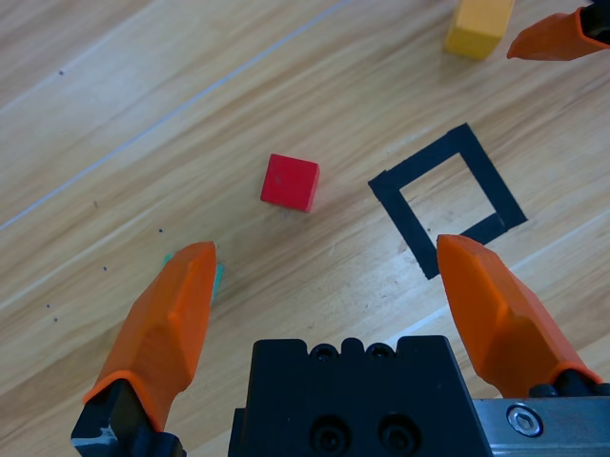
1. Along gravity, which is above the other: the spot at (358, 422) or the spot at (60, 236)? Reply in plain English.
The one that's higher is the spot at (358, 422).
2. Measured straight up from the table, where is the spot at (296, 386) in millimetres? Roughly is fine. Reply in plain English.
Relative to the table, the height of the spot at (296, 386) is 272 mm.
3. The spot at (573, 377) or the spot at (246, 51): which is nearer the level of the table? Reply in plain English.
The one that's lower is the spot at (246, 51).
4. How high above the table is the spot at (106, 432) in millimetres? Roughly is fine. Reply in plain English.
The spot at (106, 432) is 276 mm above the table.
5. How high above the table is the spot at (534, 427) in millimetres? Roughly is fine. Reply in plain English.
Relative to the table, the height of the spot at (534, 427) is 272 mm.
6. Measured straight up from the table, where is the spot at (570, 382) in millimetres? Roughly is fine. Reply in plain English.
Relative to the table, the height of the spot at (570, 382) is 259 mm.
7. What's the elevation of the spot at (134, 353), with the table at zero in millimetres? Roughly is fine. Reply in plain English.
The spot at (134, 353) is 262 mm above the table.
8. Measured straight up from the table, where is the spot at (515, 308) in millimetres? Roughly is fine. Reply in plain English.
The spot at (515, 308) is 243 mm above the table.
